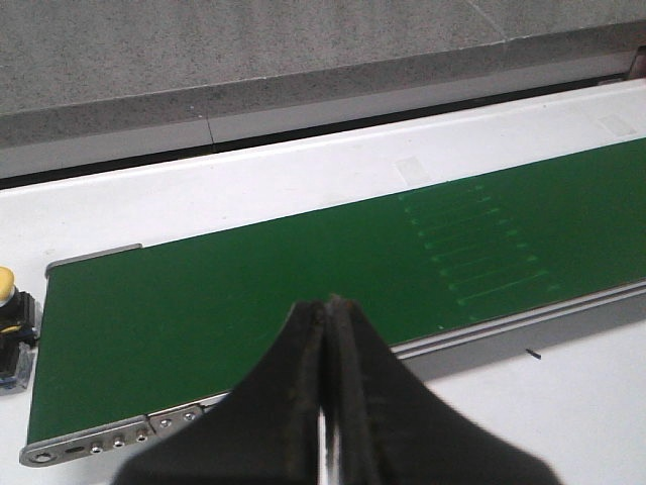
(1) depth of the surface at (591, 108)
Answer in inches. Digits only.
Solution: 26.2
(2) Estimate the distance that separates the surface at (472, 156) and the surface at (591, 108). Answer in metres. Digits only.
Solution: 0.198
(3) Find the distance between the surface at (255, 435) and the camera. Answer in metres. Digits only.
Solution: 0.065
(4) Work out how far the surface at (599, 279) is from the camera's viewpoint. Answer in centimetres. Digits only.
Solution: 38.5
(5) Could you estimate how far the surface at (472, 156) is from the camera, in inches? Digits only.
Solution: 23.8
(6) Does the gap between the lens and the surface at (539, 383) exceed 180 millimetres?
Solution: yes
